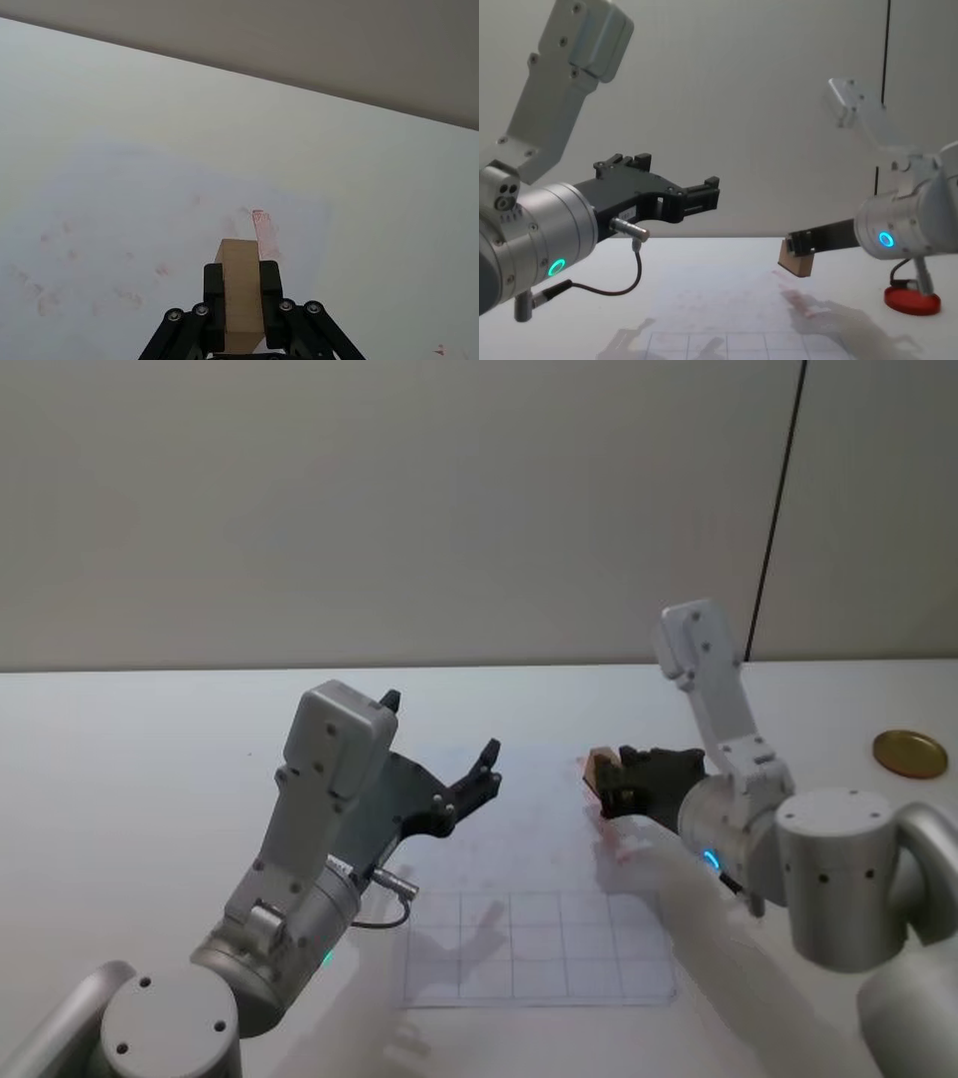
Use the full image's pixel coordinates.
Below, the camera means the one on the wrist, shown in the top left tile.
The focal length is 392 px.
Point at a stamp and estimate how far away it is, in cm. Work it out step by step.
Position in the image: (239, 292)
Edge pixels: (224, 296), (261, 294)
Apparent size = sqrt((261 - 224)^2 + (296 - 294)^2) = 37 px
Real size: about 1.7 cm
Distance from the camera = focal length * real size / apparent size = 392 * 1.7 / 37 = 18.0 cm
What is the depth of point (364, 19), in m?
0.350
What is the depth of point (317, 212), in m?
0.316
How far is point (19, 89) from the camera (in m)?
0.401
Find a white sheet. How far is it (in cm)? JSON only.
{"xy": [141, 224], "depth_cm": 30.6}
